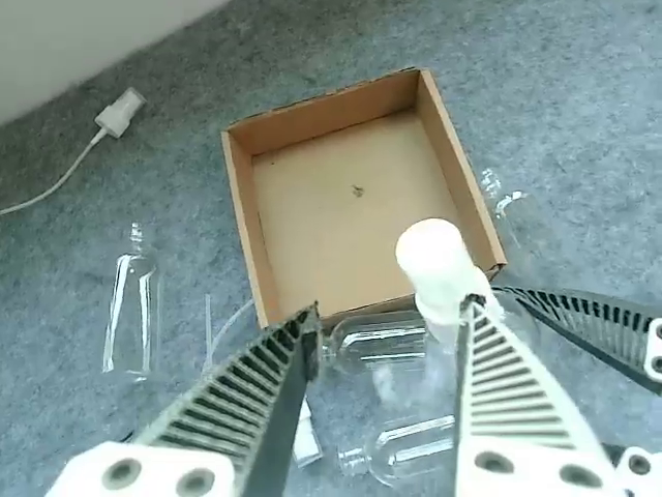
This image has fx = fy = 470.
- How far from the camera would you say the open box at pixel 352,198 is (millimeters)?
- That's 348 millimeters.
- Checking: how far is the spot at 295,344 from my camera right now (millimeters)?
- Maybe 118 millimeters.
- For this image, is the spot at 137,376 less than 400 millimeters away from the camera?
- yep
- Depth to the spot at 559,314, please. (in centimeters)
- 17.2 centimeters or so.
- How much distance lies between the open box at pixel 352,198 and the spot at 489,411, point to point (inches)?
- The distance is about 10.6 inches.
